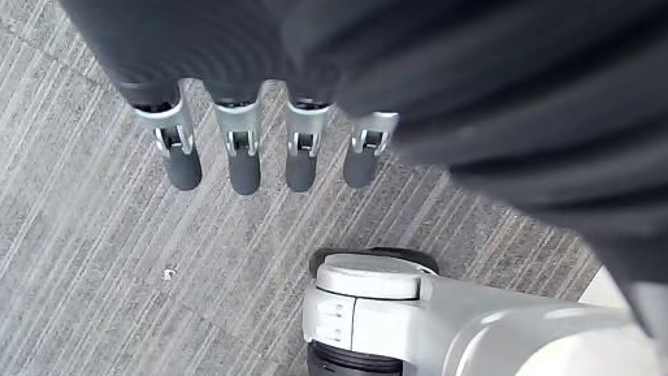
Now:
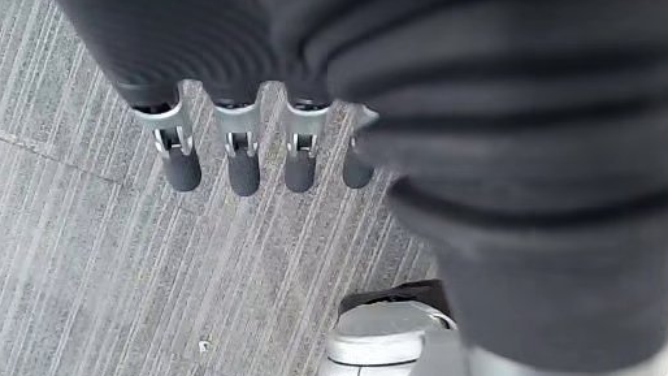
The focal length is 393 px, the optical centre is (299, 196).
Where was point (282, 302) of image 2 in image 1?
[257, 244]
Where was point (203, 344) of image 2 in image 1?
[168, 272]
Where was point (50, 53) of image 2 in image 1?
out of view
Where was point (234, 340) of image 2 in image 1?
[202, 273]
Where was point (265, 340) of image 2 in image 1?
[233, 278]
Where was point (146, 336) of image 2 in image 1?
[109, 255]
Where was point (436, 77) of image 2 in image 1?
on the gripper
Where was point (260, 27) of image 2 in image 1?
on the gripper
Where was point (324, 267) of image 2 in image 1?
[307, 216]
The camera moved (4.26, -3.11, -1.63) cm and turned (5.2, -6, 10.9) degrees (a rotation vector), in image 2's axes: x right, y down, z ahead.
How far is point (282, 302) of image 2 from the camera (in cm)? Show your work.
Same point in image 1: (257, 244)
Lens distortion: small
Without the rotation = (257, 244) rotated by (-5.2, 6, -10.9) degrees = (311, 284)
Parallax in x = 311 - 282 = 29 px
Pixels from centre = 311 - 299 = 12 px
Depth = (focal length · move right - pixels from centre · move ahead) / parallax = (393 · 4.26 - 12 · (-1.63)) / 29 = (1674.18 - (-19.56)) / 29 = 1693.74 / 29 = 58.4 cm
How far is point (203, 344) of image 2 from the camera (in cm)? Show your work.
Same point in image 1: (168, 272)
Lens distortion: small
Without the rotation = (168, 272) rotated by (-5.2, 6, -10.9) degrees = (229, 327)
Parallax in x = 229 - 203 = 26 px
Pixels from centre = 229 - 299 = -70 px
Depth = (focal length · move right - pixels from centre · move ahead) / parallax = (393 · 4.26 - (-70) · (-1.63)) / 26 = (1674.18 - 114.1) / 26 = 1560.08 / 26 = 60.0 cm
